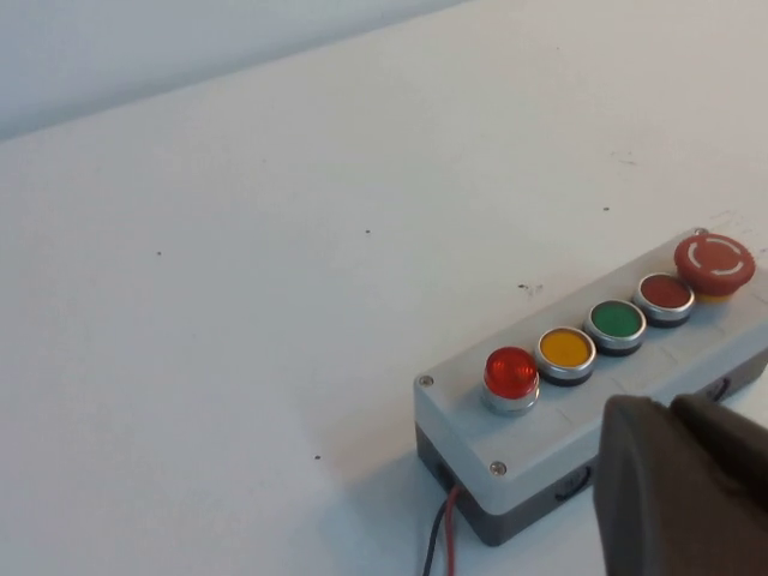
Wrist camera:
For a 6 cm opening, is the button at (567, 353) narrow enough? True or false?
true

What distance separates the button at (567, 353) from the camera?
351 mm

